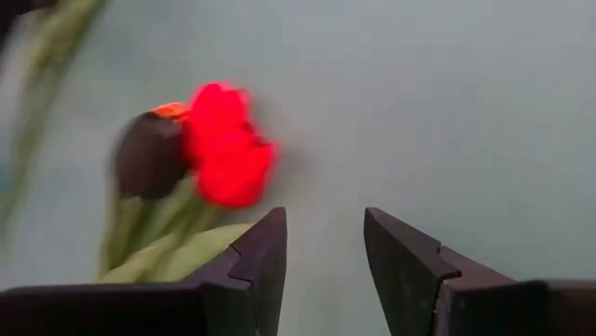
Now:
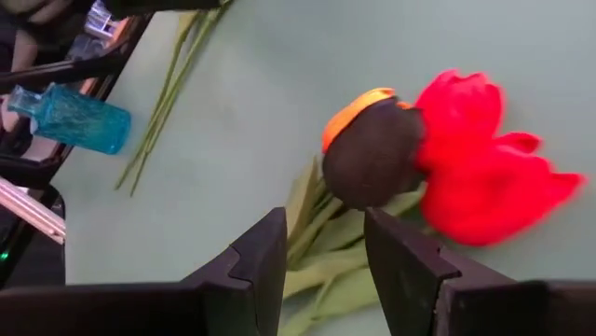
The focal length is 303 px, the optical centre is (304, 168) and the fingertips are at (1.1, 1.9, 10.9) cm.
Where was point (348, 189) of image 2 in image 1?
[136, 186]
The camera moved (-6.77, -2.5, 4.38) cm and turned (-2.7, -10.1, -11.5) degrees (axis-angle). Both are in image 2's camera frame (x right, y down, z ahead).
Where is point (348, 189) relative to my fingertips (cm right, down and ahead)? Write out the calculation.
Same point in image 1: (136, 186)
Lens distortion: small
With the camera's turn undone = (136, 186) rotated by (2.7, 10.1, 11.5) degrees = (201, 145)
Disparity in x = 201 - 348 = -147 px
Pixels from centre = 201 - 304 = -103 px
Depth = (focal length · move right - pixels from centre · move ahead) / disparity = (303 · (-6.77) - (-103) · 4.38) / (-147) = (-2051.31 - (-451.14)) / (-147) = -1600.17 / (-147) = 10.9 cm
Right of the camera = (x - centre x) · depth / focal length = (348 - 304) · 10.9 / 303 = 1.6 cm
Down from the camera = (y - centre y) · depth / focal length = (189 - 168) · 10.9 / 303 = 0.8 cm
From the fingertips = (right, down, depth) - fingertips = (1.6, 0.8, 10.9) - (1.1, 1.9, 10.9) = (0.5, -1.1, 0.0) cm
Between the fingers? maybe
